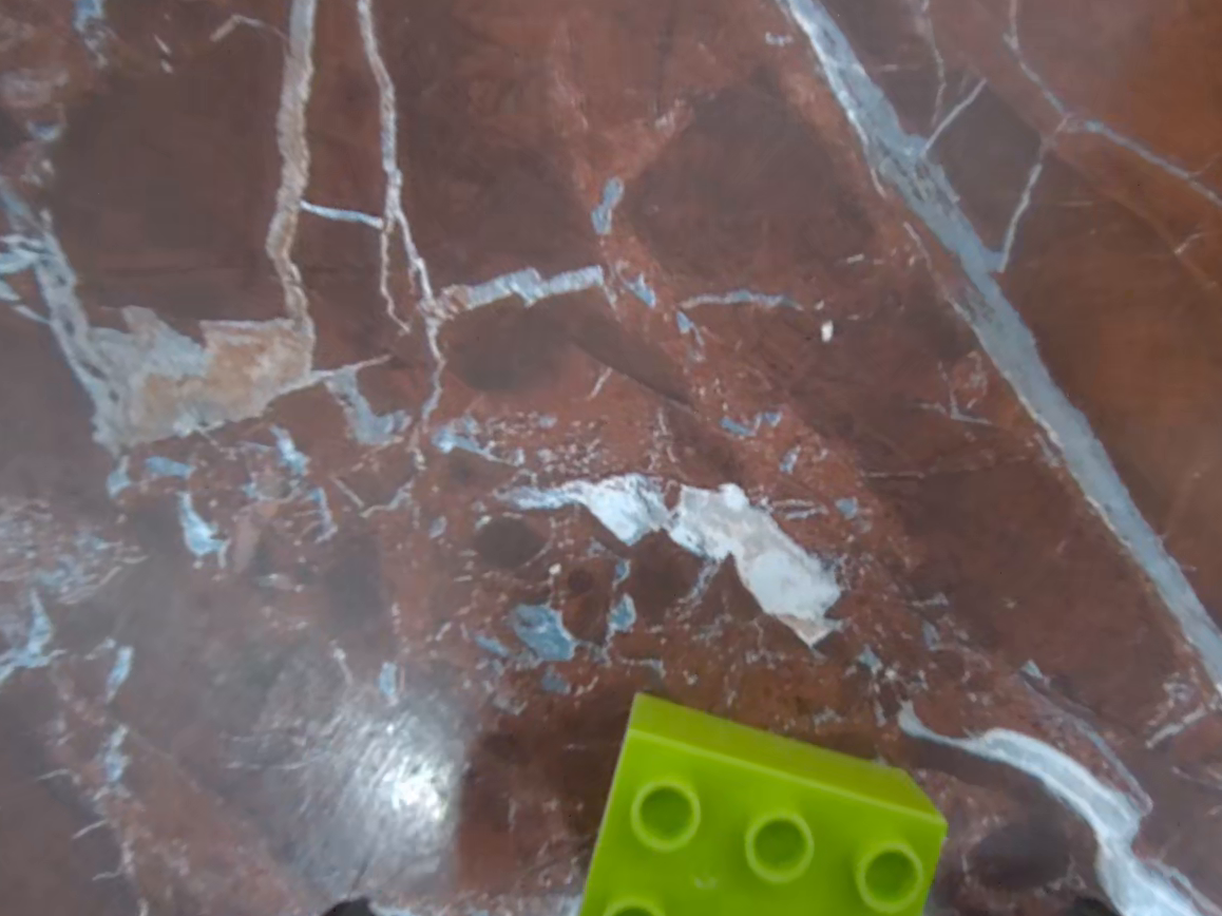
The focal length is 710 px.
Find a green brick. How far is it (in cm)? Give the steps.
Position in the image: (765, 857)
Endpoints: (601, 823), (921, 909)
Size in the image = √((921 − 601)² + (909 − 823)²) = 331 px
True size ≈ 4.7 cm
Distance = focal length × true size / size in the image = 710 × 4.7 / 331 = 10.1 cm
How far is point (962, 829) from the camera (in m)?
0.122
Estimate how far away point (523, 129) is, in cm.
11.2
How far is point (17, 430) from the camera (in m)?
0.111
